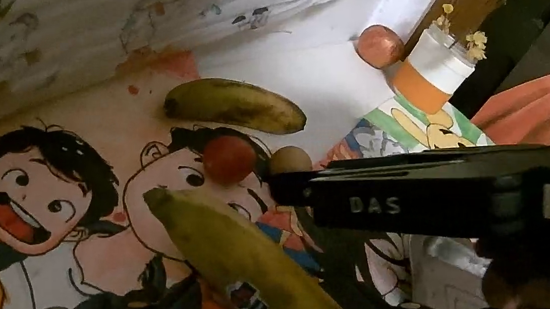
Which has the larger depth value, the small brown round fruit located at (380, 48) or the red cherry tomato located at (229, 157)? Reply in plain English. Measured from the camera, the farther of the small brown round fruit located at (380, 48) and the red cherry tomato located at (229, 157) is the small brown round fruit.
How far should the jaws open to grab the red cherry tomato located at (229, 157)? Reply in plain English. In reality, the red cherry tomato located at (229, 157) is 3.1 centimetres wide.
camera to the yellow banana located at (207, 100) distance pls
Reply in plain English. From where the picture was taken, the yellow banana located at (207, 100) is about 23.6 centimetres away.
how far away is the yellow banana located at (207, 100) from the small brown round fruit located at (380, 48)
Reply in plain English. A string stretched from the small brown round fruit located at (380, 48) to the yellow banana located at (207, 100) would measure 33.4 centimetres.
